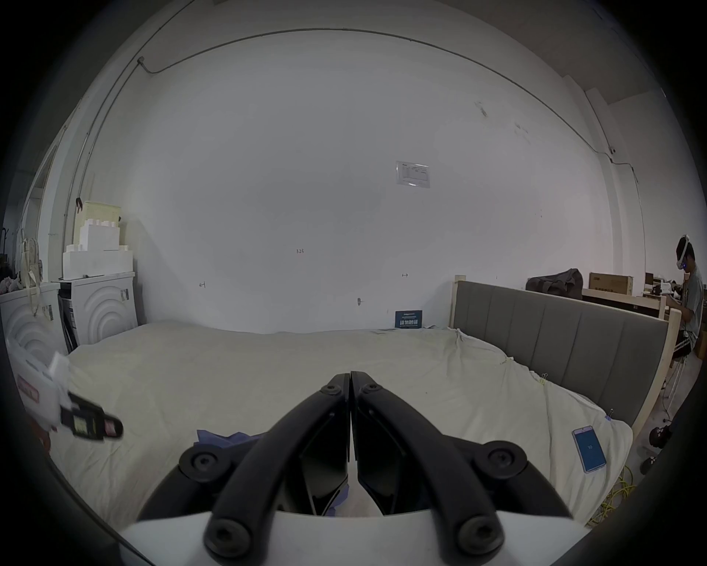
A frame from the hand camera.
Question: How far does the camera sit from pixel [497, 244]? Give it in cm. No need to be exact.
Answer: 129 cm

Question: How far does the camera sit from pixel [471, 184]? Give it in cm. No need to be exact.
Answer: 122 cm

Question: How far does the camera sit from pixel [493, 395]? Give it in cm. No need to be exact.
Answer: 48 cm

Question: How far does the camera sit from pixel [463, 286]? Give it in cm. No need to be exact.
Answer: 110 cm

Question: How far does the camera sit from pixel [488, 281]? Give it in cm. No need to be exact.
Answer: 130 cm

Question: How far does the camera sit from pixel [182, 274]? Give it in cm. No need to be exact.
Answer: 107 cm

